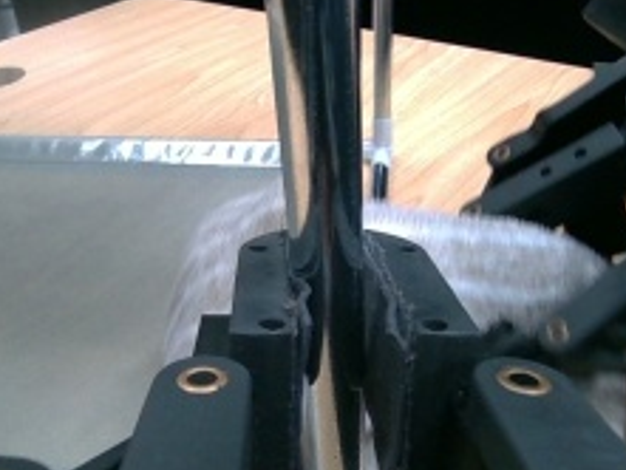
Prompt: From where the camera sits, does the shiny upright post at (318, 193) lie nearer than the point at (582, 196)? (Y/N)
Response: Y.

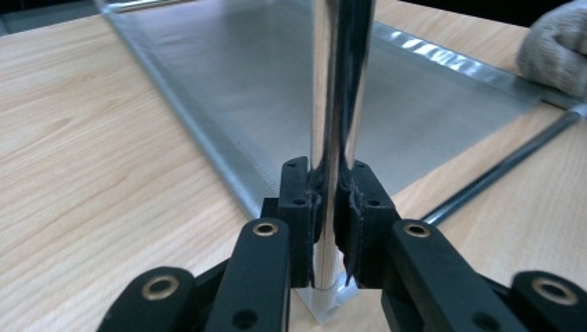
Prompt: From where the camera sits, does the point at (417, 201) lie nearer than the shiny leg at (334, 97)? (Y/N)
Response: N.

